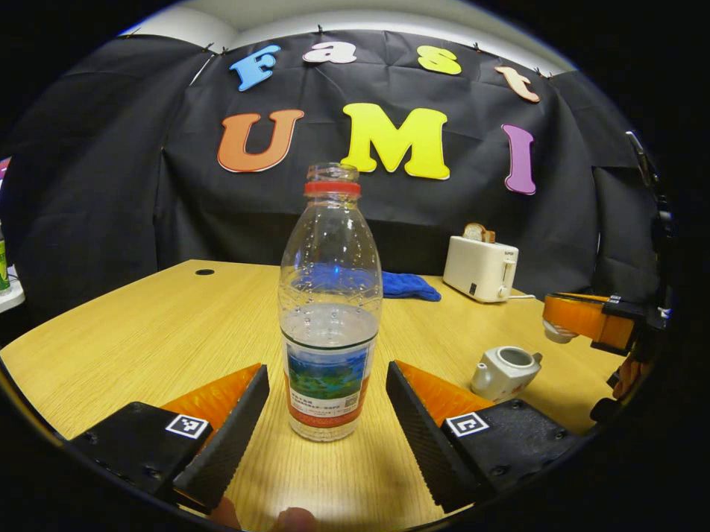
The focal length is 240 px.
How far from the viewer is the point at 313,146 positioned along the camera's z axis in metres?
0.630

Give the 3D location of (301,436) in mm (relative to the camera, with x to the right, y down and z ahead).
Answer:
(-37, 148, 134)

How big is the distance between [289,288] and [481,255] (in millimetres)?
502

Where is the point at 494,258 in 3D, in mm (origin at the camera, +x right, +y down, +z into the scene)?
(314, -20, 467)

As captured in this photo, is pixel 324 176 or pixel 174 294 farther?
pixel 174 294

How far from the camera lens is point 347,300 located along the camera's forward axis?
0.108 meters

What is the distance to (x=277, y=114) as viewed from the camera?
603mm

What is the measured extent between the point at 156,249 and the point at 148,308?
1.650ft

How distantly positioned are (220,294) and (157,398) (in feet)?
1.002

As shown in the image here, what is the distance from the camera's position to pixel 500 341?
31.1cm

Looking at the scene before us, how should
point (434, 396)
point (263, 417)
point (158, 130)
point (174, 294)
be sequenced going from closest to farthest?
point (434, 396), point (263, 417), point (174, 294), point (158, 130)

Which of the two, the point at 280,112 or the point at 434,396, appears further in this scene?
the point at 280,112

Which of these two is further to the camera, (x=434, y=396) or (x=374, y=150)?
(x=374, y=150)

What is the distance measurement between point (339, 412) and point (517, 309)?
0.534 metres

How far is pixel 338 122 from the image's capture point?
0.612 metres

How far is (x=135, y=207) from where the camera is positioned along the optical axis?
1.675ft

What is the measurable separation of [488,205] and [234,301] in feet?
2.478

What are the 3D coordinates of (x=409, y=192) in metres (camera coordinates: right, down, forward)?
(0.159, -0.239, 0.644)

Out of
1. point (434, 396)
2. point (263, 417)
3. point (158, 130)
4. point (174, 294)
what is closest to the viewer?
point (434, 396)

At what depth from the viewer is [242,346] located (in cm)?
25.4

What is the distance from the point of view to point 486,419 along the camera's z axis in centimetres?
6.5

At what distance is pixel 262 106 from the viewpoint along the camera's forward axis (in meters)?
0.593

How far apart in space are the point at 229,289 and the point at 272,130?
581 mm
